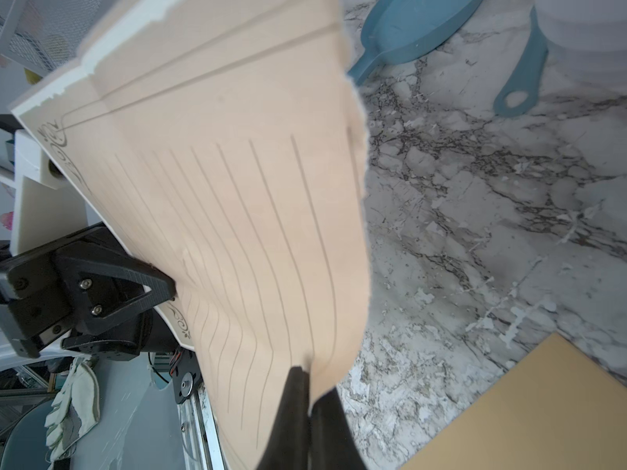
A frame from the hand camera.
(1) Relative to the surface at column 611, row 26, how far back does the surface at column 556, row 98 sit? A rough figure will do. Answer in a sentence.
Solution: The camera's distance to the surface at column 556, row 98 is greater than its distance to the surface at column 611, row 26 by 6 cm.
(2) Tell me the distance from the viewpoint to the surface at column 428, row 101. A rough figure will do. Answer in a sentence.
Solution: In this image, the depth of the surface at column 428, row 101 is roughly 29 cm.
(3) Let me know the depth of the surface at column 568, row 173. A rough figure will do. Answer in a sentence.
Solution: From the viewpoint of this photo, the surface at column 568, row 173 is 20 cm away.
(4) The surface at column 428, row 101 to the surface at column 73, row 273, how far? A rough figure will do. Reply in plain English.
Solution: Straight-line distance, the surface at column 428, row 101 to the surface at column 73, row 273: 35 cm.
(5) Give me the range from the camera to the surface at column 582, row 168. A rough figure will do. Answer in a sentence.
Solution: Relative to the camera, the surface at column 582, row 168 sits at a depth of 20 cm.
